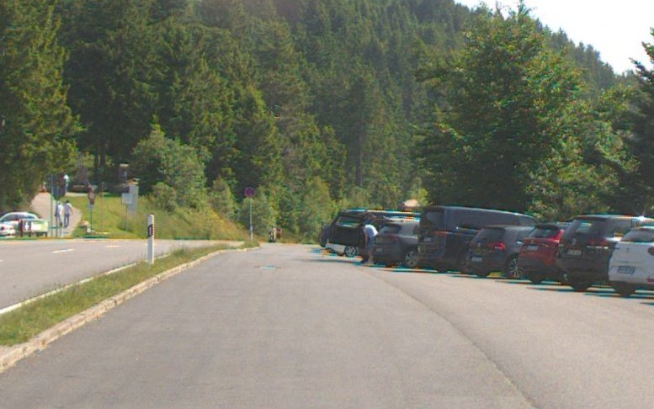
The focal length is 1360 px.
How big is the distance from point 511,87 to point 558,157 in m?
3.76

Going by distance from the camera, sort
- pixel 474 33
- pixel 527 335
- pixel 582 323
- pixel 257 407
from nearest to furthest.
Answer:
pixel 257 407 → pixel 527 335 → pixel 582 323 → pixel 474 33

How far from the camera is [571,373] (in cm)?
1275

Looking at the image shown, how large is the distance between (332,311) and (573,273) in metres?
12.5

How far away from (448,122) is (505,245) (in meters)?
22.2

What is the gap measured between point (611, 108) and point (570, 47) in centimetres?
333

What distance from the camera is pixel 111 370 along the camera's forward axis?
12.6 metres

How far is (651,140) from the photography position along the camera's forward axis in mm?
44026

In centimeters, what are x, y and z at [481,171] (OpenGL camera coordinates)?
(559, 117, -4915)

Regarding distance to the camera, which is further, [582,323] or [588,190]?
[588,190]

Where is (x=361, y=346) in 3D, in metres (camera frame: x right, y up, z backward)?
(0.39, -1.49, -14.98)

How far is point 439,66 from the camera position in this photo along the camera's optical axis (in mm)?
59968

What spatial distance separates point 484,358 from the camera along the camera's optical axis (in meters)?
13.8

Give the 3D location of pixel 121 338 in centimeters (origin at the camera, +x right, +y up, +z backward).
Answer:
(-228, -143, -1555)

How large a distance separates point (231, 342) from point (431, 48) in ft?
152

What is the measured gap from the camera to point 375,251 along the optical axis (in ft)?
143

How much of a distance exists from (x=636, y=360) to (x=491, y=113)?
3810 centimetres

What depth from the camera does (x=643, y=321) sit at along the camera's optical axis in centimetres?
1990

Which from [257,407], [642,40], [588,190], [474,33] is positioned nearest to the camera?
[257,407]

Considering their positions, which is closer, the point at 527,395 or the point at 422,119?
the point at 527,395

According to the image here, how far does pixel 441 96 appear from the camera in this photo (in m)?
59.3

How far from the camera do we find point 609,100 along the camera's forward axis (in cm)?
5010
